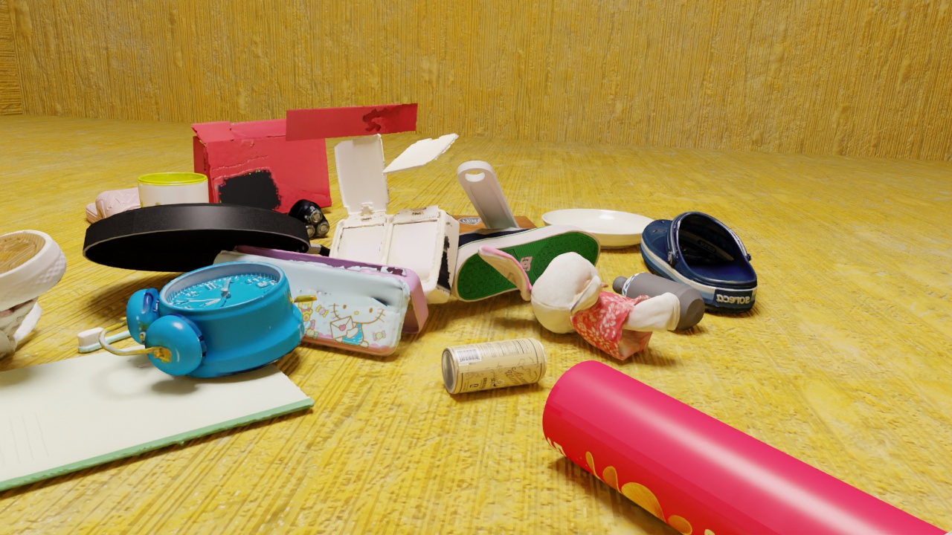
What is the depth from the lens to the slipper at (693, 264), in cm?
85.7
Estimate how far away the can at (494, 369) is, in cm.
55.9
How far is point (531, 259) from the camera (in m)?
0.750
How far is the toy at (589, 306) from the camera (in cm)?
67.0
